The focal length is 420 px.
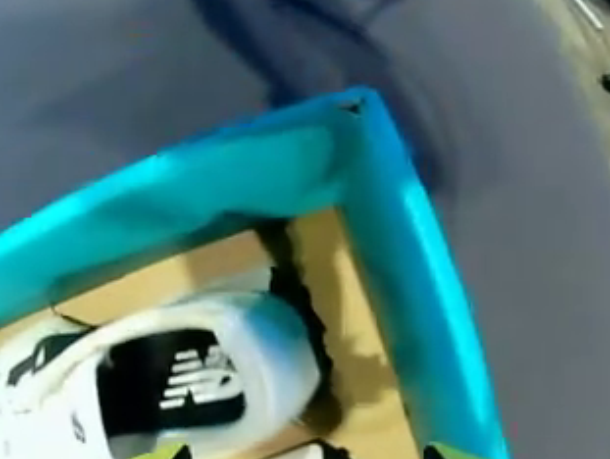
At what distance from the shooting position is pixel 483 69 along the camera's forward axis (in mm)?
286

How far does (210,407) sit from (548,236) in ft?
0.843

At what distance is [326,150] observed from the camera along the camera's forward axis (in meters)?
0.161

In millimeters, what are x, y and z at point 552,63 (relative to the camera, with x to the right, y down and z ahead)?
(207, -150, 290)

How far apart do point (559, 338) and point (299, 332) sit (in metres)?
0.215

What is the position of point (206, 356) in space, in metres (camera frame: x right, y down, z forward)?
(-0.053, 0.067, 0.211)

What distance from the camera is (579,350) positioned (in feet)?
0.848

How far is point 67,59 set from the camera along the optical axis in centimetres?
28.6

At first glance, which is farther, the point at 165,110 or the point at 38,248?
the point at 165,110

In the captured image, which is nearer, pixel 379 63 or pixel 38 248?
pixel 38 248

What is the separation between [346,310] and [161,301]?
12.0 cm

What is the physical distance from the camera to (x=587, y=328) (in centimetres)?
26.1

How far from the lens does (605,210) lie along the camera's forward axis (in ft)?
0.896

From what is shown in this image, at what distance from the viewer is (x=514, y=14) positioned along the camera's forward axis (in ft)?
0.969

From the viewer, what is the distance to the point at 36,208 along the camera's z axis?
0.269 metres

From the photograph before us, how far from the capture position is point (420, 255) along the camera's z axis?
0.128 metres

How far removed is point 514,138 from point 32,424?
35.8 cm

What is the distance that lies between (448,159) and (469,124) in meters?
0.035

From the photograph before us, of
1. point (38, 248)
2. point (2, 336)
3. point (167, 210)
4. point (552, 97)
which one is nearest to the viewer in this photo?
point (38, 248)

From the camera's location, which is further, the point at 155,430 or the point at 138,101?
the point at 138,101

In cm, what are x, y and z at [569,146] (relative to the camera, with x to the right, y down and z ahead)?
(20.9, -7.4, 27.9)

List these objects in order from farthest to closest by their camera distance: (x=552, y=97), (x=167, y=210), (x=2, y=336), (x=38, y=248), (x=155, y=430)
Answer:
(x=552, y=97), (x=2, y=336), (x=155, y=430), (x=167, y=210), (x=38, y=248)

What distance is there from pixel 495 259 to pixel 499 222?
27 mm
